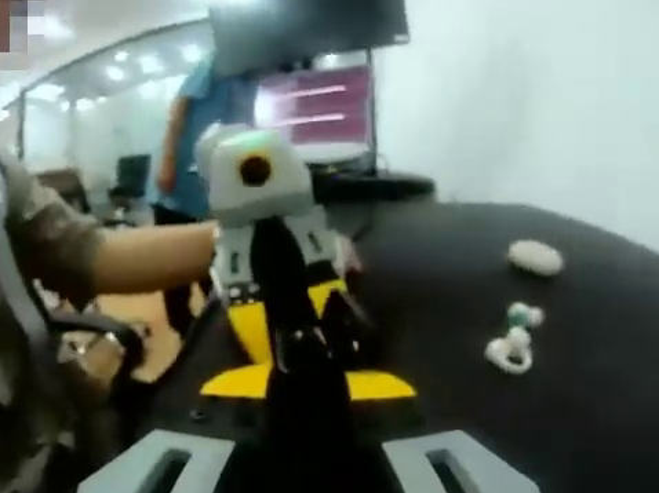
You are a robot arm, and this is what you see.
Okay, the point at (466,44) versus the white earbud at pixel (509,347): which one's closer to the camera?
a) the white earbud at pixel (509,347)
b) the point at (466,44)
a) the white earbud at pixel (509,347)
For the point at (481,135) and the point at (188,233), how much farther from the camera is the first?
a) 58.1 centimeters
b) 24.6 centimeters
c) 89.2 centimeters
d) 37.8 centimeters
a) 58.1 centimeters
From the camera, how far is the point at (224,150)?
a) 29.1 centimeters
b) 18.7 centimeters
b) 18.7 centimeters
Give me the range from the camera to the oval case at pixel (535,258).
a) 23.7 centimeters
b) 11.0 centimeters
a) 23.7 centimeters
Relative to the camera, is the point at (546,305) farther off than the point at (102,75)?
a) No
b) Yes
a) No
